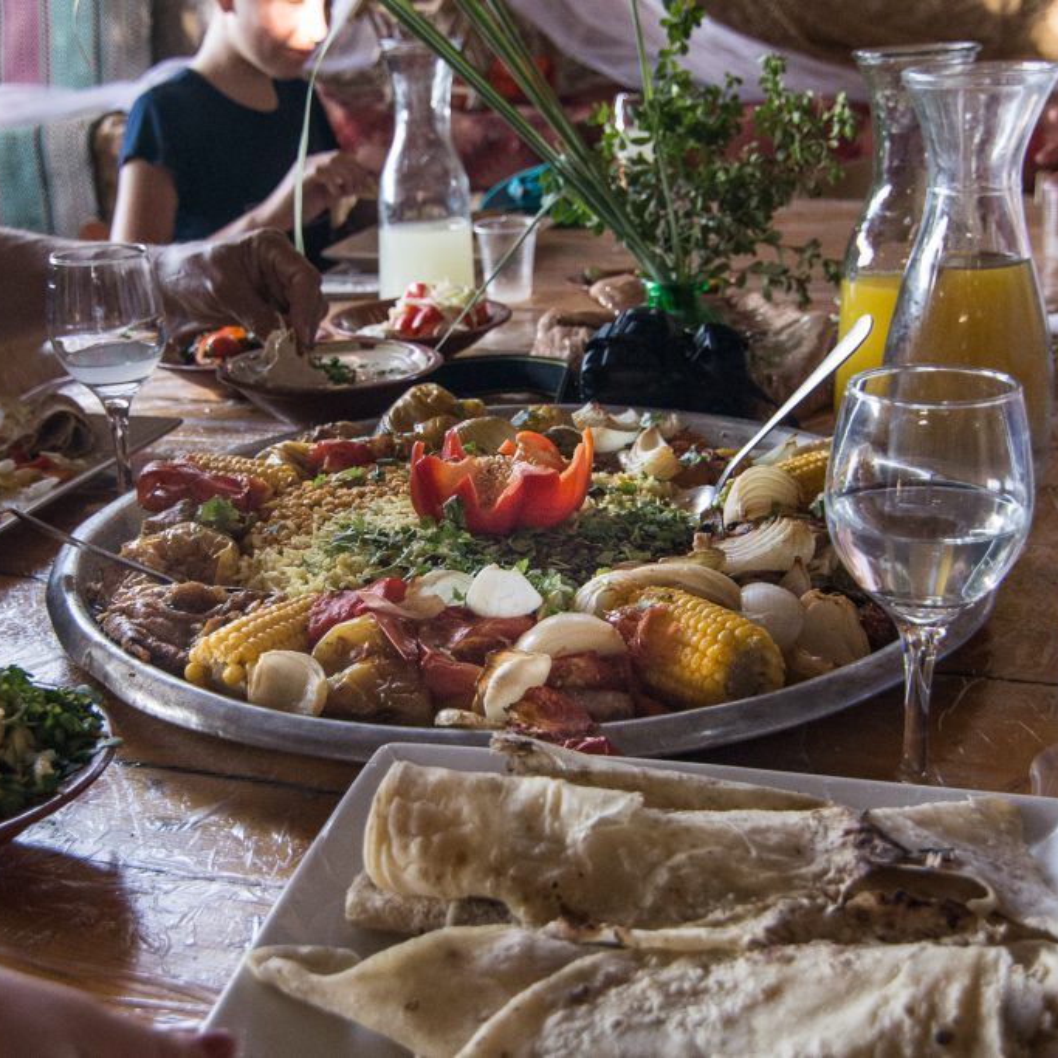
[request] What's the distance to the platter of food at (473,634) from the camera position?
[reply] 41.6 in.
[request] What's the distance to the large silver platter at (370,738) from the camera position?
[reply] 37.1 in.
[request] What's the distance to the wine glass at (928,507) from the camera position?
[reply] 33.4 in.
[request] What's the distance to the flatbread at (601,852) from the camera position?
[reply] 29.9 in.
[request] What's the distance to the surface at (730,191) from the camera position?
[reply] 63.1 in.
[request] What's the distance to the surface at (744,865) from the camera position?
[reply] 29.6 in.
